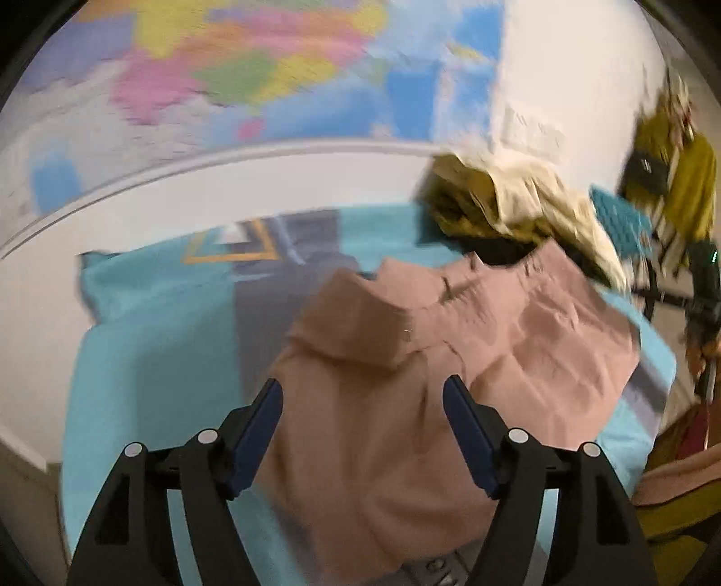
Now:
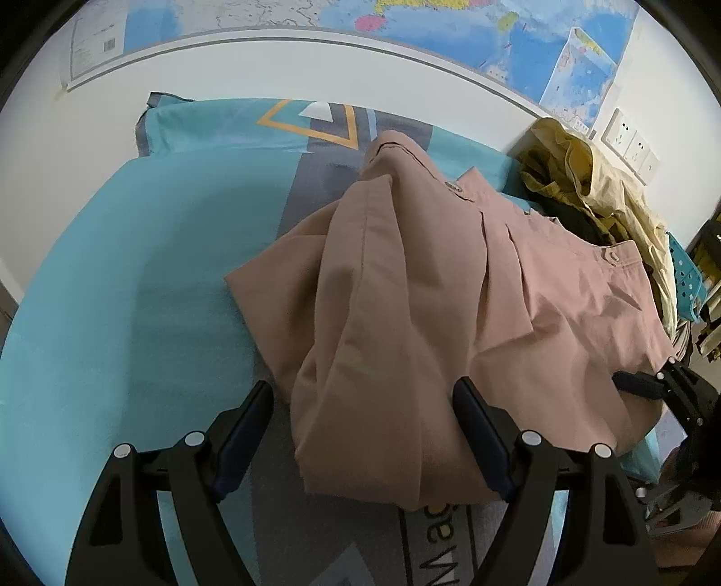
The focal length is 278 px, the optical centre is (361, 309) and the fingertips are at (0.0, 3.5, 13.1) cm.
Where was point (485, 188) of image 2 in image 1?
[403, 269]
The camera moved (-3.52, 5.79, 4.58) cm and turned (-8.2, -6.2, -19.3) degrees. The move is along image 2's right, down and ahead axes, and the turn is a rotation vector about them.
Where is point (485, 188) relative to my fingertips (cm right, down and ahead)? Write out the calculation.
Same point in image 1: (403, 269)
Lens distortion: too large to triangulate
Depth by eye ≈ 22.0 cm
Right of the camera ≈ 11.4 cm
Down from the camera ≈ -11.2 cm
From the fingertips = (right, down, depth) − fingertips = (11.4, -11.2, 22.0) − (0.0, 3.5, 13.1) = (11.4, -14.7, 8.9) cm
Between the fingers? no
